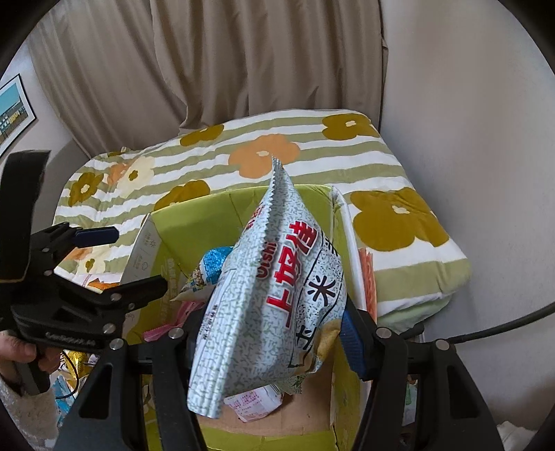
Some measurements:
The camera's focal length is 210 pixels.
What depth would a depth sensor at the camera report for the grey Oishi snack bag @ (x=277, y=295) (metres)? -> 0.078
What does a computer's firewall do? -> Blocks unwanted network traffic
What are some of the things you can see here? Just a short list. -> Shiny snack bag, open box, flowered fabric, curtain, black gripper
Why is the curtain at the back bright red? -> The curtain at the back isn't bright red; it's a greyish brown.
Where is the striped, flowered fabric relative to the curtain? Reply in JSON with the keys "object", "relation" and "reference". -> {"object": "striped, flowered fabric", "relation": "in front of", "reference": "curtain"}
